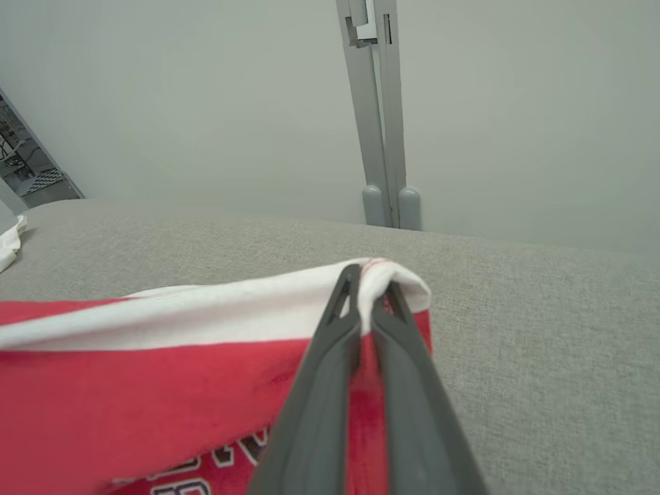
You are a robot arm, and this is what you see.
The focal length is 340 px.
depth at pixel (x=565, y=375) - 186 mm.
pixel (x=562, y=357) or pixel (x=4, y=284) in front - Pixel (x=562, y=357).
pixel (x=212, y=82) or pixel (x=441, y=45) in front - Pixel (x=441, y=45).
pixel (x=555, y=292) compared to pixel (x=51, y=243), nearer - Pixel (x=555, y=292).
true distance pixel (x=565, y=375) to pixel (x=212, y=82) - 658 mm.
